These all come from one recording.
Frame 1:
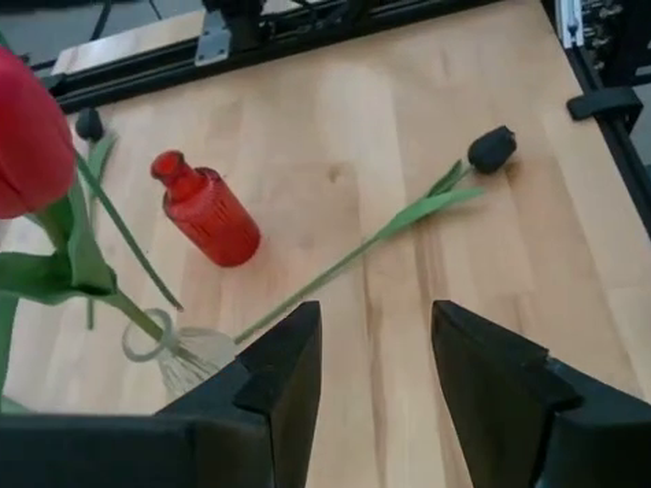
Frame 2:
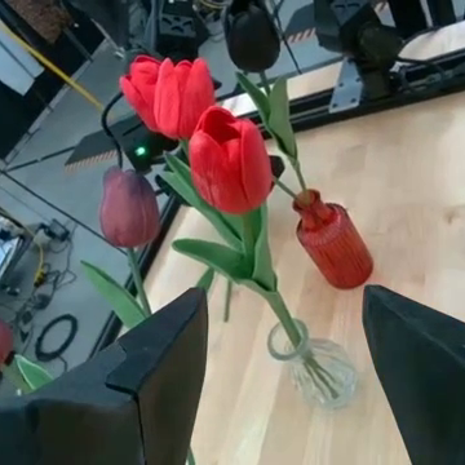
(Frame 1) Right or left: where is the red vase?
Left.
